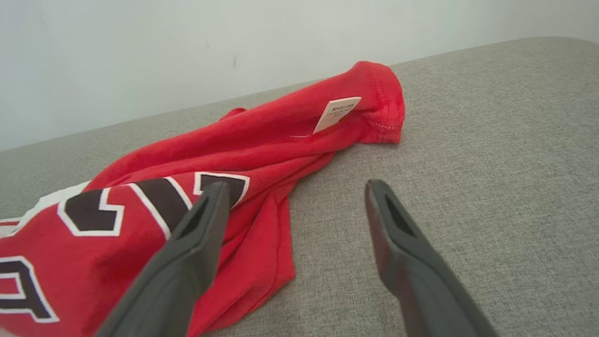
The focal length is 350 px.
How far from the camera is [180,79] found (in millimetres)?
562

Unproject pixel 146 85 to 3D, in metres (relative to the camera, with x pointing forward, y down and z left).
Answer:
(0.567, -0.133, 0.245)

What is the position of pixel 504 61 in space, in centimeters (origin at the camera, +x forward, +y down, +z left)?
(34.2, -10.8, -20.7)

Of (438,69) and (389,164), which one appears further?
(438,69)

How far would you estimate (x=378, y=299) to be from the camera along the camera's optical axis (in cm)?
15.9

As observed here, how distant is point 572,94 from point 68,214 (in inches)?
13.45

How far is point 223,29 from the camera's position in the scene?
20.49 inches

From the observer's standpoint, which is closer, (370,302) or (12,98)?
(370,302)

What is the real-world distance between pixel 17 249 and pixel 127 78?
0.484 m

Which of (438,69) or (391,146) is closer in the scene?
(391,146)

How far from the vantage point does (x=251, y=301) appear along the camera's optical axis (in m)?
0.169

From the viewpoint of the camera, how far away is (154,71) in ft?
1.819

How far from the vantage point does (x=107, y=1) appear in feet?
1.638

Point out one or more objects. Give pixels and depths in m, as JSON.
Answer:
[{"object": "garment", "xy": [176, 184], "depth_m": 0.164}]

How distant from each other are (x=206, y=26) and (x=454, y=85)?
0.369m

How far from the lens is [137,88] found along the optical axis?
570 mm

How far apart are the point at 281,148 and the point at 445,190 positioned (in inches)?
4.03

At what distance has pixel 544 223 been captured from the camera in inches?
6.80
